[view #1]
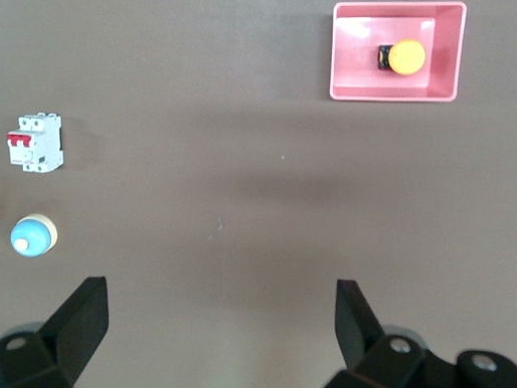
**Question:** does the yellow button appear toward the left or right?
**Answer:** right

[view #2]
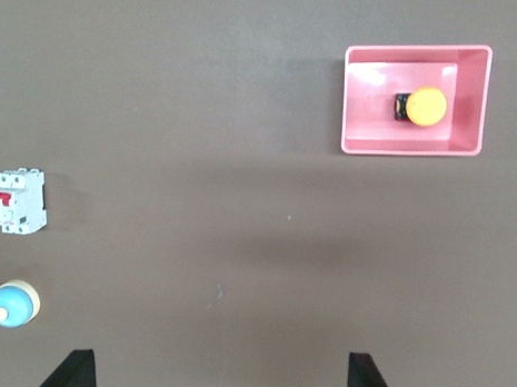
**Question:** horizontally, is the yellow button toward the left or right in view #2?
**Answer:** right

